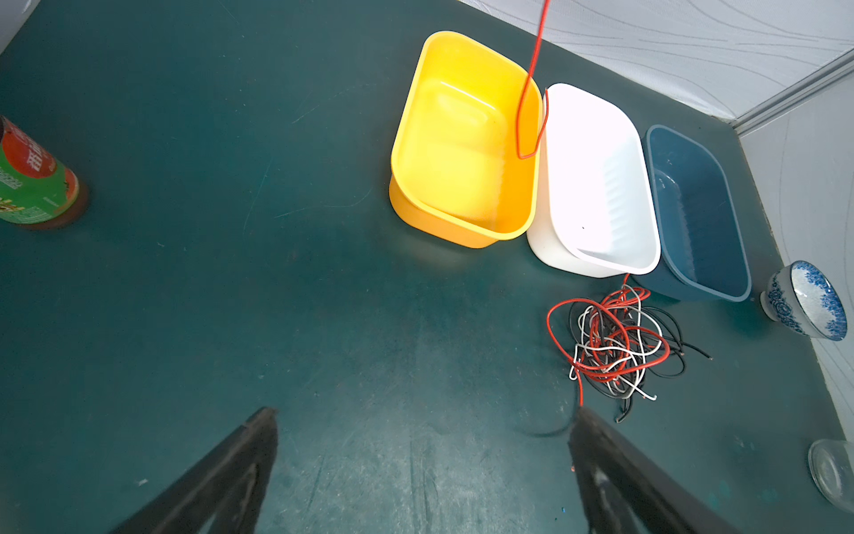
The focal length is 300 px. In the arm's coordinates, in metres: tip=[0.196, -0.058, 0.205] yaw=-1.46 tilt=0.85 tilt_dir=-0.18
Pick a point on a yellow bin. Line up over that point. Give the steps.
Yellow bin: pixel (464, 188)
Where the gripper would land: (351, 393)
Offset right in the picture ≈ 0.126 m
Offset up in the picture ≈ 0.222 m
Picture right, in the arm's axes = (cos(yaw), sin(yaw)) = (cos(-1.46), sin(-1.46)) = (0.111, -0.994)
Picture up, in the arm's axes = (-sin(yaw), cos(yaw)) = (0.994, 0.111)
Move = offset right * picture right + offset up * picture up = 0.126 * (0.111, -0.994) + 0.222 * (0.994, 0.111) = (0.235, -0.101) m
New position = tip + move = (0.196, -0.058) + (0.235, -0.101) = (0.431, -0.159) m
Distance to move = sqrt(0.235^2 + (-0.101)^2) = 0.256 m
Lined up to begin with (within 0.02 m)? 0.256 >= 0.02, so no
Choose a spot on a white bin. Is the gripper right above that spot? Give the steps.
White bin: pixel (594, 228)
Where the gripper would land: (351, 393)
Offset right in the picture ≈ 0.334 m
Offset up in the picture ≈ 0.196 m
Picture right, in the arm's axes = (cos(yaw), sin(yaw)) = (cos(-1.46), sin(-1.46)) = (0.111, -0.994)
Picture up, in the arm's axes = (-sin(yaw), cos(yaw)) = (0.994, 0.111)
Move = offset right * picture right + offset up * picture up = 0.334 * (0.111, -0.994) + 0.196 * (0.994, 0.111) = (0.232, -0.310) m
New position = tip + move = (0.196, -0.058) + (0.232, -0.310) = (0.428, -0.368) m
Distance to move = sqrt(0.232^2 + (-0.310)^2) = 0.387 m
Lined up (within 0.02 m)? 0.387 >= 0.02, so no
